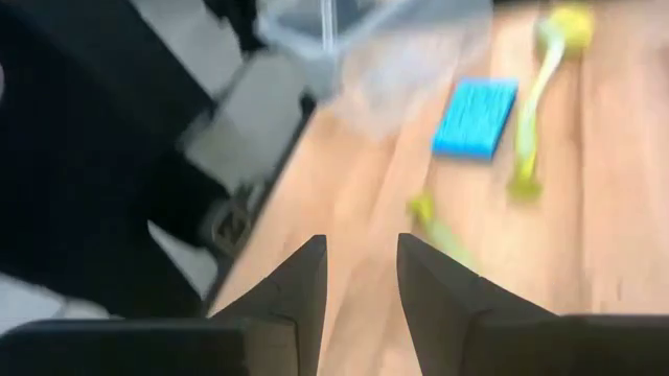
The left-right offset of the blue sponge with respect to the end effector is 5 inches to the right.
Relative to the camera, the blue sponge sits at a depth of 14 inches.
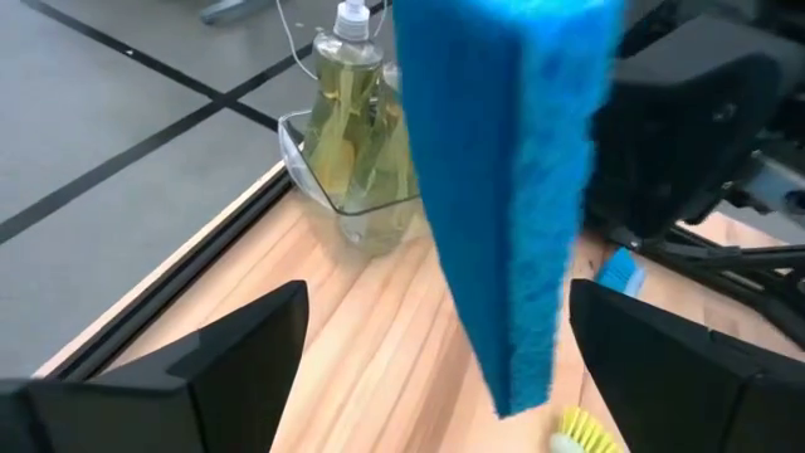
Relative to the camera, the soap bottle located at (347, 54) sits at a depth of 13 inches.
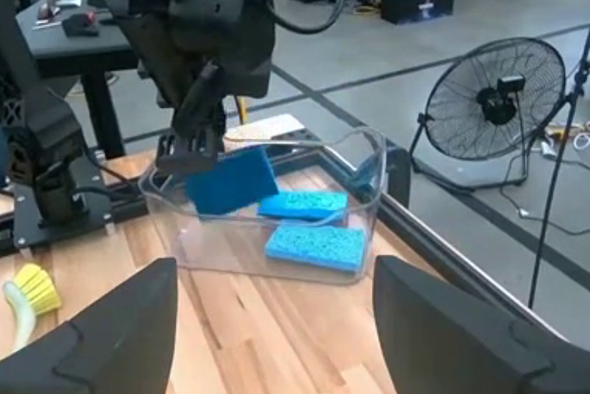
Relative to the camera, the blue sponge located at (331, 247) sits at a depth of 21 inches.
